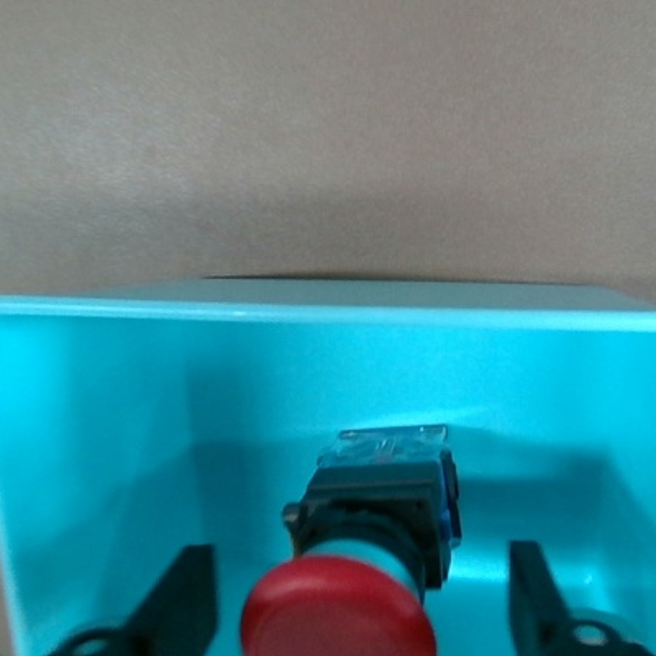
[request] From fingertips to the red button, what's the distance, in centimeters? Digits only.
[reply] 5.2
